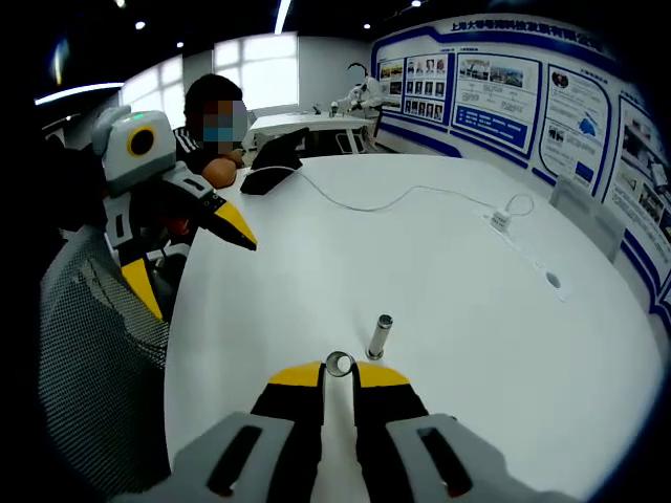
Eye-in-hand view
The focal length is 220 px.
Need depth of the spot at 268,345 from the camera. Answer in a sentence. The camera is separated from the spot at 268,345 by 7.9 in.
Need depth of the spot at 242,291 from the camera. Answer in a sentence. The camera is separated from the spot at 242,291 by 9.9 in.
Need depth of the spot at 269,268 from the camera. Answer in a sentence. The camera is separated from the spot at 269,268 by 11.1 in.
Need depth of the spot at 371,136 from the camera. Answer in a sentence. The camera is separated from the spot at 371,136 by 84.4 in.
